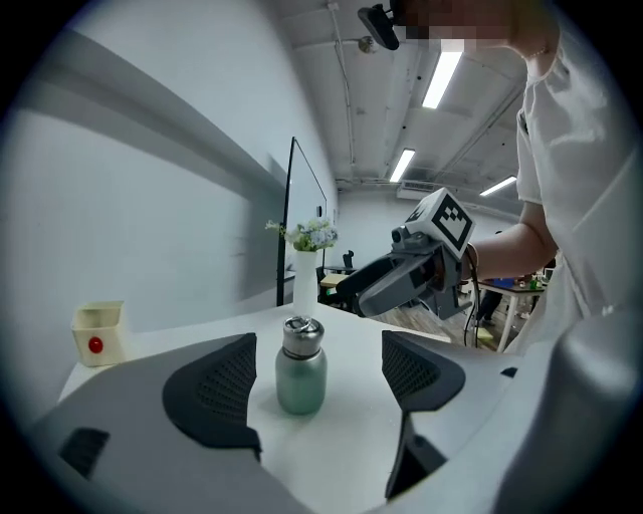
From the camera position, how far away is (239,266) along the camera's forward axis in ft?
3.005

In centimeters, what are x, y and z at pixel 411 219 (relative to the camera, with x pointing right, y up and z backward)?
(12.7, 5.4, -19.4)

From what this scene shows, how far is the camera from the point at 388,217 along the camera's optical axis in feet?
14.325

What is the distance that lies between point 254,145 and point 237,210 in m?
0.404

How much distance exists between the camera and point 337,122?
2099 mm

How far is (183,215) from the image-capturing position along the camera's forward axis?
0.516 meters

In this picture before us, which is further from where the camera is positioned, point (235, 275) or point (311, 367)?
point (235, 275)

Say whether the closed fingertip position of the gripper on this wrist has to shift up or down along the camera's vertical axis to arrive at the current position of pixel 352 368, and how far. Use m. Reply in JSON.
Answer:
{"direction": "down", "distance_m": 0.186}

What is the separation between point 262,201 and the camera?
1.099 m

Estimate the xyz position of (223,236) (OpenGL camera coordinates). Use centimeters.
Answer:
(-55.7, 12.0, -76.9)

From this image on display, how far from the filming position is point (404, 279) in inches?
5.69

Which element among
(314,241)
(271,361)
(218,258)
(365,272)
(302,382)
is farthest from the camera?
(218,258)

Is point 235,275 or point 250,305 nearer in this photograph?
point 235,275

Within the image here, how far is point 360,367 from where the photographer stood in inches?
11.10

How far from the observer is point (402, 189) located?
3714 mm

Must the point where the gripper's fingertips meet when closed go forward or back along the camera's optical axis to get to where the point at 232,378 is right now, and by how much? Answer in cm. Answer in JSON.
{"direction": "back", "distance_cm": 5.6}

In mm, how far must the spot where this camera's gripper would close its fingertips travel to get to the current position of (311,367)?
101

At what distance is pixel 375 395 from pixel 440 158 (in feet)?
14.643

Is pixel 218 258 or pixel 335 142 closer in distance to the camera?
pixel 218 258

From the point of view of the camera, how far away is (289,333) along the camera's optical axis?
16.5 cm

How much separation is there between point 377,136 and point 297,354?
11.871 feet

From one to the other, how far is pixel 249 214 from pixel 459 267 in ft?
3.644

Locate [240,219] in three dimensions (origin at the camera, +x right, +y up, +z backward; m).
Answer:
(-0.523, 0.247, -0.894)

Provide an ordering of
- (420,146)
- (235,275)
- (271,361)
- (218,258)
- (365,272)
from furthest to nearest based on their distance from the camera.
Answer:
1. (420,146)
2. (235,275)
3. (218,258)
4. (271,361)
5. (365,272)

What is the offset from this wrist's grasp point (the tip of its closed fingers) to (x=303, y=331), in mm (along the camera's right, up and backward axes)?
(-29, -34, -57)

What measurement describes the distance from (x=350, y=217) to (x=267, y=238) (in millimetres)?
3903

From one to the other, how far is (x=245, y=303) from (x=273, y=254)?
0.507 m
